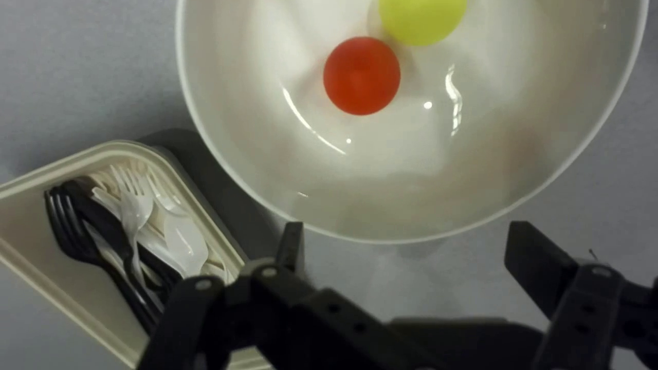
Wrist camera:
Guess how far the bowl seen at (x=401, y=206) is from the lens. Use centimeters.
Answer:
21.6 cm
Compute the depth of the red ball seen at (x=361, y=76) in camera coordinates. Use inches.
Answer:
7.3 in
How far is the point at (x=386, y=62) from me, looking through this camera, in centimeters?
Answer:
18.6 cm
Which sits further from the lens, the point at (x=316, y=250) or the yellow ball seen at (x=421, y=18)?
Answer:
the point at (x=316, y=250)
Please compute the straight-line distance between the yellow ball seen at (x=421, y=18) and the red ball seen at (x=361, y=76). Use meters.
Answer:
0.038 m
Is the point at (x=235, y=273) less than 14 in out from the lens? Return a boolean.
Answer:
true
